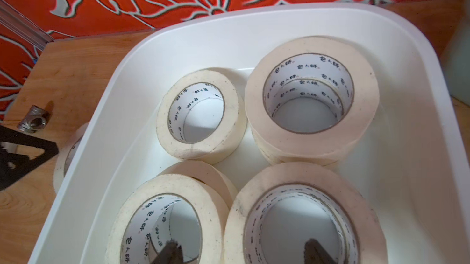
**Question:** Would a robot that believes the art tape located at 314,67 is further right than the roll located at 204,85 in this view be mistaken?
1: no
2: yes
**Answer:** 1

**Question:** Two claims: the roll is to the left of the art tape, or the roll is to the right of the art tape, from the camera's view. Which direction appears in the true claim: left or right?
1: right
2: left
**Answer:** 2

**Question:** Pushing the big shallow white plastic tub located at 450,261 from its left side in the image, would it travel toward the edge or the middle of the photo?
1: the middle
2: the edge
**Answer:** 2

